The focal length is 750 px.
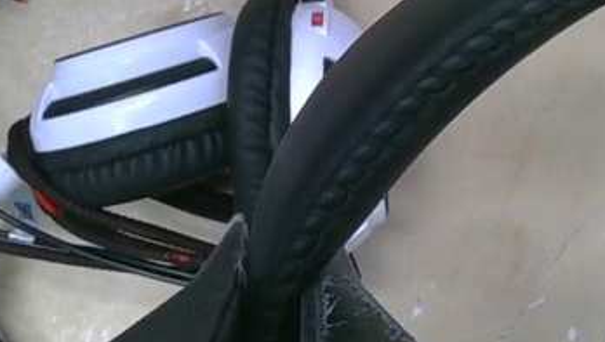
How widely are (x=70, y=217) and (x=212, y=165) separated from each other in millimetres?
59

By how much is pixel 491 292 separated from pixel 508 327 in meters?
0.018

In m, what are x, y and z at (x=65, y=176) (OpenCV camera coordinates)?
(-0.080, 0.001, 0.258)

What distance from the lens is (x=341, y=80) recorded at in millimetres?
100

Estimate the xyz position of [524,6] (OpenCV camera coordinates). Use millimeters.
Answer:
(27, -20, 88)

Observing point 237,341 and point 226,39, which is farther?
point 226,39

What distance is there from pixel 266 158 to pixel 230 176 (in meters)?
0.018

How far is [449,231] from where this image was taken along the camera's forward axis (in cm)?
34.0

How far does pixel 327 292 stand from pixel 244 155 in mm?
136

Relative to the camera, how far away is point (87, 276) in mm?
346

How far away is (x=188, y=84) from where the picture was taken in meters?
0.245

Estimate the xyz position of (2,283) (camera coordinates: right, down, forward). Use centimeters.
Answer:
(-13.6, 5.1, 34.8)

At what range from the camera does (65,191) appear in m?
0.261

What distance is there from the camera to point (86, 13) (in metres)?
0.338

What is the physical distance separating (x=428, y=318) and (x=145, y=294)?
0.423 ft

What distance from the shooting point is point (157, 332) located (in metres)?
0.094

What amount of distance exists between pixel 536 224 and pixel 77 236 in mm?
198

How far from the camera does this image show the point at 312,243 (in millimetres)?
99

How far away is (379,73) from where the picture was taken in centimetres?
9.4

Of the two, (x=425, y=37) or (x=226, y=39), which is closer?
(x=425, y=37)
